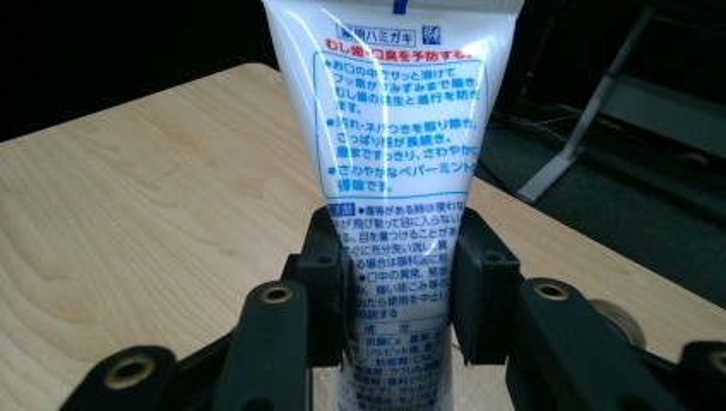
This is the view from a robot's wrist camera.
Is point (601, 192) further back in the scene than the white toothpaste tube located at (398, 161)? Yes
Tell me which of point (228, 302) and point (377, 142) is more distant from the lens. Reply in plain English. Point (228, 302), by depth.
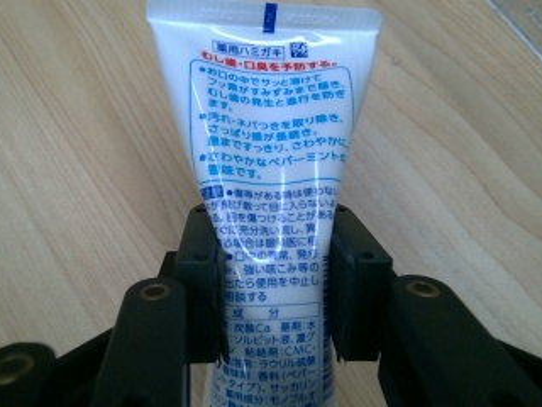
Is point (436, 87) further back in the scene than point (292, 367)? Yes
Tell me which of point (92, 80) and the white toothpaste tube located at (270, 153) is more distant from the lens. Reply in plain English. Point (92, 80), by depth.
